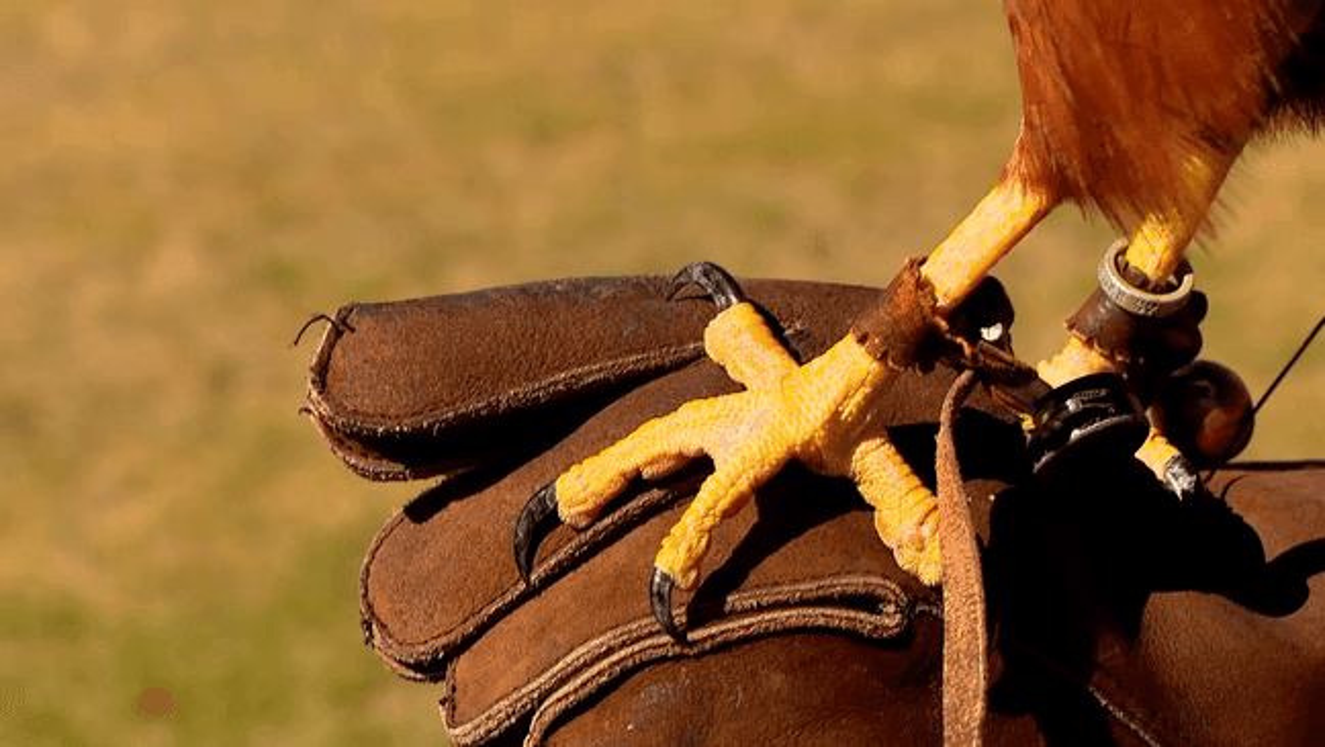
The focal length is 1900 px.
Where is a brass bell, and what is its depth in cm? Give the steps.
Pixel: (1207, 414)
Opposite edges: (1197, 361), (1217, 465)
Size in the image = √((1217 − 1197)² + (465 − 361)²) = 106 px
True size ≈ 2.0 cm
Depth = focal length × true size / size in the image = 1900 × 2.0 / 106 = 35.8 cm
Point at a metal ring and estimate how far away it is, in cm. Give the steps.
Pixel: (1137, 295)
Opposite edges: (1101, 273), (1184, 301)
Size in the image = √((1184 − 1101)² + (301 − 273)²) = 88 px
True size ≈ 1.6 cm
Depth = focal length × true size / size in the image = 1900 × 1.6 / 88 = 34.5 cm
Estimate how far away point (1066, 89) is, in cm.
30.6
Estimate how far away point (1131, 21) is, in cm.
29.8
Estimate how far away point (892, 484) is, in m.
0.306
